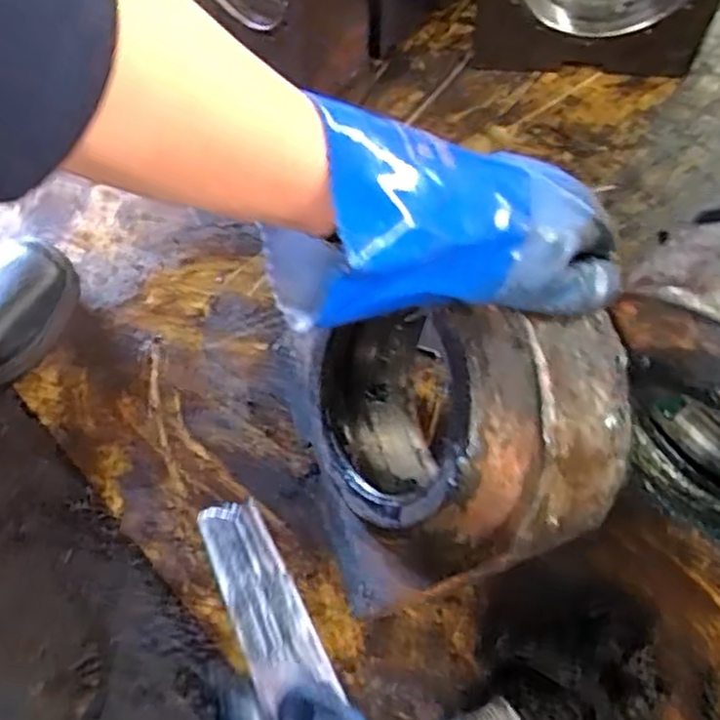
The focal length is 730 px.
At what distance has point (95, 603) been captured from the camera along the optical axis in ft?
1.87

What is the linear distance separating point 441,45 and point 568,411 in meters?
0.56

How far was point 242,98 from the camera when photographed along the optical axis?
30.4cm

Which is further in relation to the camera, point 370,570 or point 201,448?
point 201,448

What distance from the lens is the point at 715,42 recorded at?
782mm

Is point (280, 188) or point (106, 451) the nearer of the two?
point (280, 188)

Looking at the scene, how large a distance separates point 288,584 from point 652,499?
1.112ft

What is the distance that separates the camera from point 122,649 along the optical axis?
1.834 ft

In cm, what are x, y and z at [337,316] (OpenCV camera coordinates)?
(-1.1, -2.1, 34.9)

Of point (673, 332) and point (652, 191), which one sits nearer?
point (673, 332)

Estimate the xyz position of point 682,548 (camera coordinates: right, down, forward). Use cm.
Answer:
(25.5, 14.9, 57.7)

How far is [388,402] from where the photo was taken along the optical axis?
0.57m

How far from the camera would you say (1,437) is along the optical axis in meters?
0.62

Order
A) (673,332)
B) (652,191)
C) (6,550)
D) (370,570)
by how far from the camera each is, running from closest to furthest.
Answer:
(673,332)
(370,570)
(6,550)
(652,191)

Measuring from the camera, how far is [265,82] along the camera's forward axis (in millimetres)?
312

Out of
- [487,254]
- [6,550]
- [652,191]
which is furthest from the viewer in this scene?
[652,191]

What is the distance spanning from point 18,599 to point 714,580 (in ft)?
1.78

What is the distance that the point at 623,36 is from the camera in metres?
0.73

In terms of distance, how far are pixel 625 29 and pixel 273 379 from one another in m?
0.49

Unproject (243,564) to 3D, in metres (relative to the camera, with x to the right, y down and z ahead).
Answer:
(-0.067, 0.117, 0.418)

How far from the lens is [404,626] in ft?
1.83

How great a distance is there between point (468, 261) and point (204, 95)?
145 mm

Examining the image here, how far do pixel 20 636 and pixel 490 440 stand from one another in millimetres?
409
